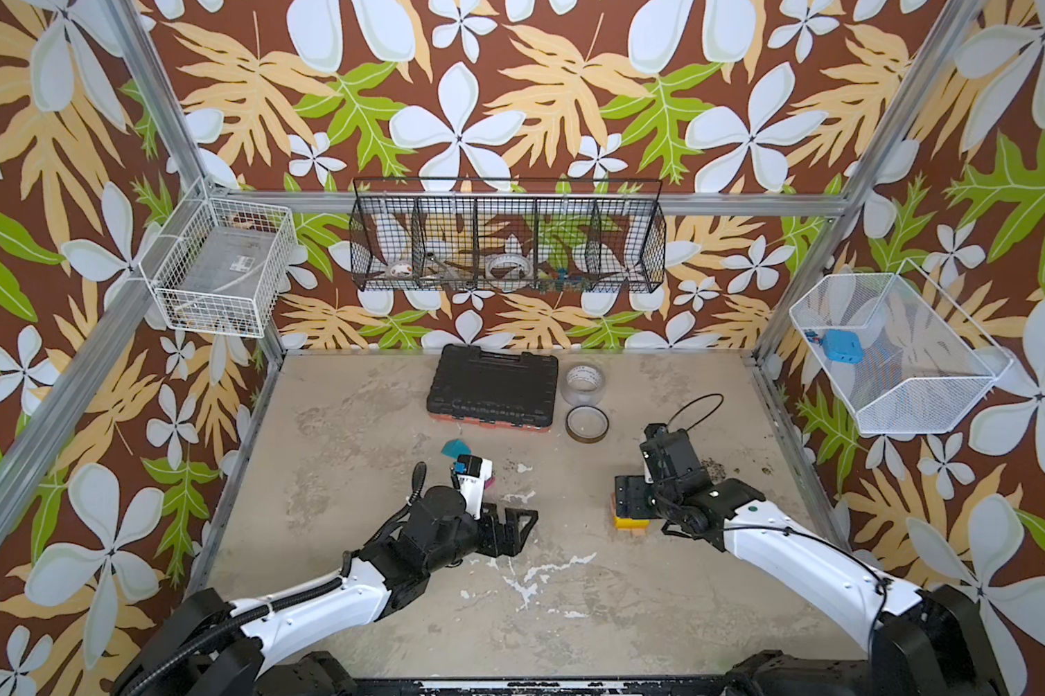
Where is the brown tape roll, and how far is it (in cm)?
(585, 424), 109.3 cm
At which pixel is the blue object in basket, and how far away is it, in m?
(841, 345), 0.873 m
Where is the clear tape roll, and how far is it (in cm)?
(583, 384), 116.4 cm
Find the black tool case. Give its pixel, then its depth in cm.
(513, 391), 108.7 cm
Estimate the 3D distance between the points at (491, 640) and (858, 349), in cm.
79.3
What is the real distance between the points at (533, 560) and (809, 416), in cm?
68.6
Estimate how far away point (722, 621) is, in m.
0.841
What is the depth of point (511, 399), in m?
1.066
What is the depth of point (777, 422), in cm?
113.6
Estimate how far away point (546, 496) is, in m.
0.989
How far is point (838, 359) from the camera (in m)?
0.867
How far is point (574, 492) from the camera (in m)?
0.995
